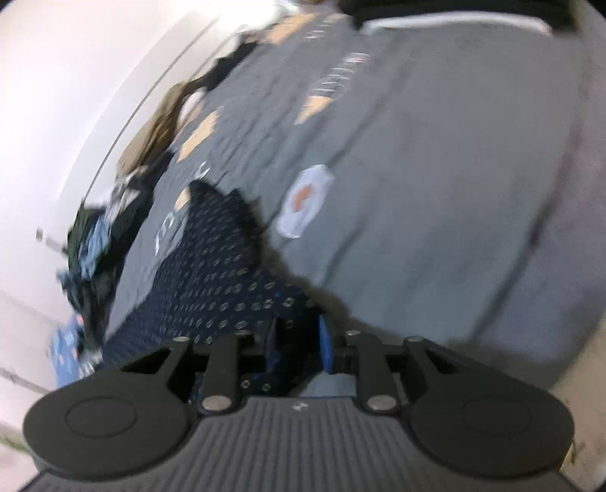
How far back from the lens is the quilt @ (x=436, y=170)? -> Around 16.2 cm.
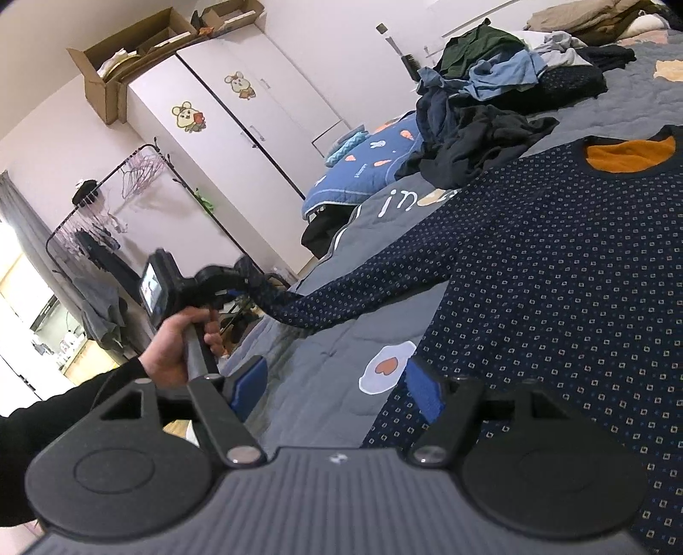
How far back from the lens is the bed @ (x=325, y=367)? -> Around 40.5 cm.
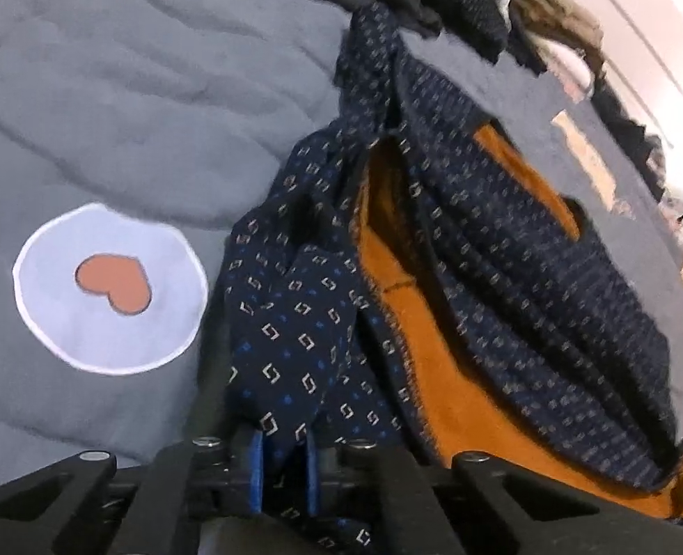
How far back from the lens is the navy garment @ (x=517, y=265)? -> Around 30.9 cm.
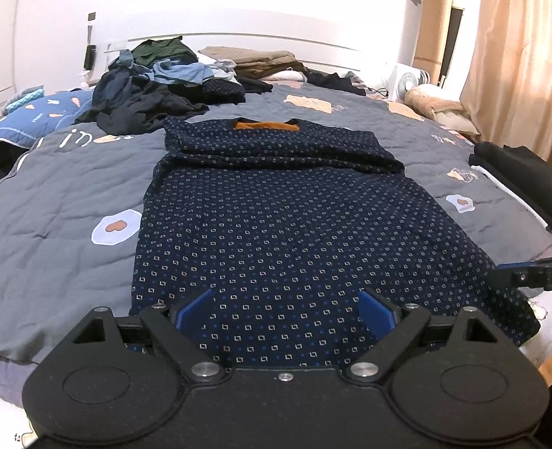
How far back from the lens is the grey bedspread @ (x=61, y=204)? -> Around 30.5 cm.
